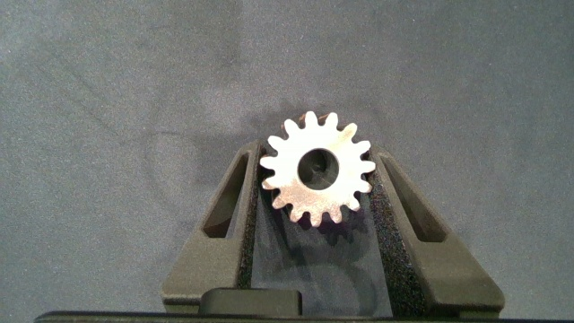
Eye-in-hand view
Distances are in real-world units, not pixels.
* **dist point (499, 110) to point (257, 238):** 13.0 cm
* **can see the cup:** no
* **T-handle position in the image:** no T-handle visible
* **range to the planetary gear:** 12.3 cm
